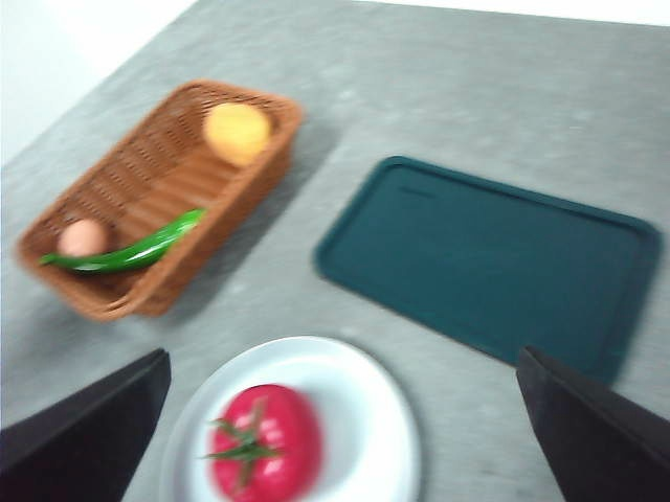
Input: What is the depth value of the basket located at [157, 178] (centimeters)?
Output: 56.4 cm
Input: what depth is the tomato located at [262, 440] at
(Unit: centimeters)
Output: 30.2 cm
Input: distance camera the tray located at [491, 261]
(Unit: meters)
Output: 0.403 m
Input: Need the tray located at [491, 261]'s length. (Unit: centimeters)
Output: 26.4 cm
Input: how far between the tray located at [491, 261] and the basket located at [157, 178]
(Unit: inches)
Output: 15.6 in
